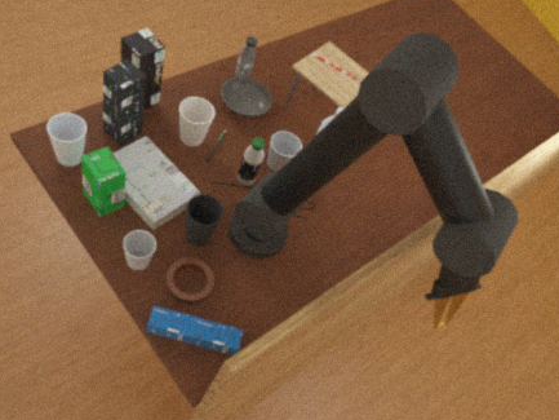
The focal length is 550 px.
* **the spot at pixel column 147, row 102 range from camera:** 1.45 m
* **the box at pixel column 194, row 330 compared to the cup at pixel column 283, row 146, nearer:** the box
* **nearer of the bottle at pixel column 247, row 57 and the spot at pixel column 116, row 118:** the spot at pixel column 116, row 118
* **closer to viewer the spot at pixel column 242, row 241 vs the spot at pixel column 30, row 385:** the spot at pixel column 242, row 241
